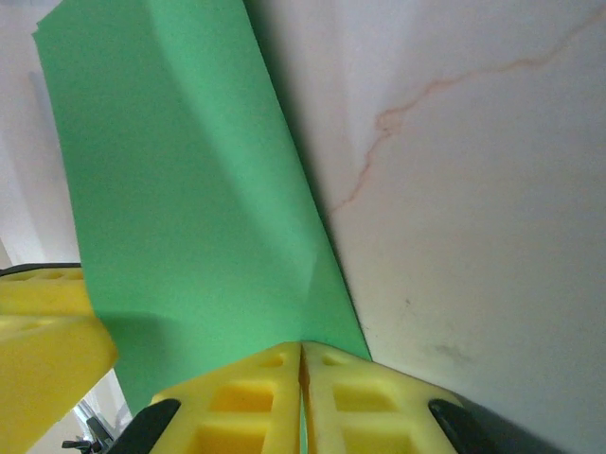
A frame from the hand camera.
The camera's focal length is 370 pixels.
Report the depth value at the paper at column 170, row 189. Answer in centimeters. 9.7 centimeters
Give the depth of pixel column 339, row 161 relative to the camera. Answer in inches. 2.6 inches
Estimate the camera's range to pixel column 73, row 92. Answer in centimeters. 11.1 centimeters
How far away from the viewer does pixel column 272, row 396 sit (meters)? 0.071 meters
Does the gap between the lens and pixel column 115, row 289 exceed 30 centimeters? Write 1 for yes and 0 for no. 0
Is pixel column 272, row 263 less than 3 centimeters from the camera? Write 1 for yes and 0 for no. 0
